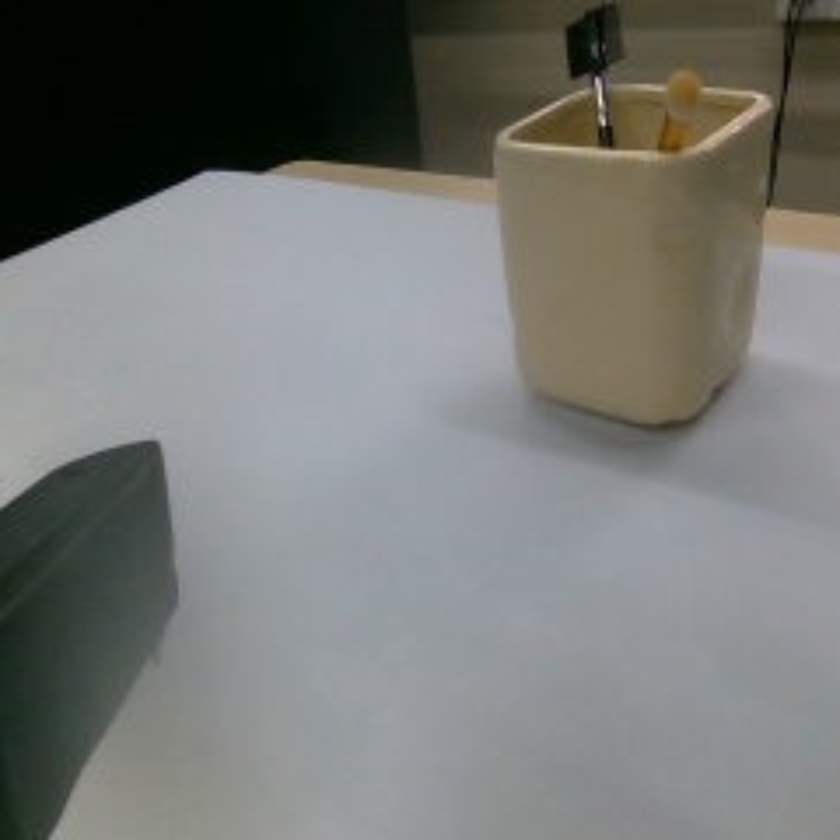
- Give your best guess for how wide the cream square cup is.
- To fit around the cream square cup, the fingers should spread 0.094 m.
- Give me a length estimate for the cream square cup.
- From one end to the other, the cream square cup is roughly 0.135 m.
